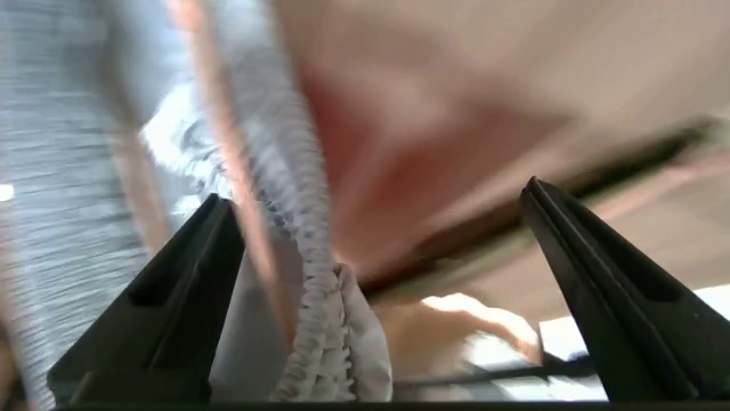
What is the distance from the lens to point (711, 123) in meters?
0.522
